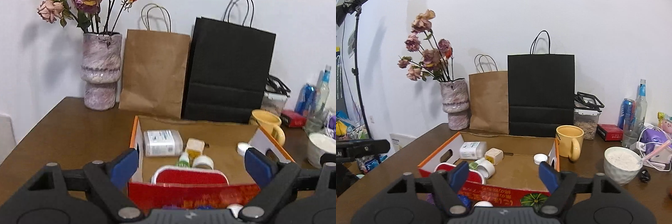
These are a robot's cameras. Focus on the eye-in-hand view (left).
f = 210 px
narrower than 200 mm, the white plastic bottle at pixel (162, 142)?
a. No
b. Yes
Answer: b
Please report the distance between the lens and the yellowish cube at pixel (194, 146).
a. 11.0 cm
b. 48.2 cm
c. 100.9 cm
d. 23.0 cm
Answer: b
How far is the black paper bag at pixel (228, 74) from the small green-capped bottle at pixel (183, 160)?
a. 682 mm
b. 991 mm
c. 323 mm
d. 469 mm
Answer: c
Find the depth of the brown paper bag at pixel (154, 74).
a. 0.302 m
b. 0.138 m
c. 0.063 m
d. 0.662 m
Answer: d
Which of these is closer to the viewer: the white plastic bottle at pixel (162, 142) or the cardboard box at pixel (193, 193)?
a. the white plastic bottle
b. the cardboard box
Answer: b
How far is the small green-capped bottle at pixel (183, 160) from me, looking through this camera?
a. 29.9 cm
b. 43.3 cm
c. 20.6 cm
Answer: b
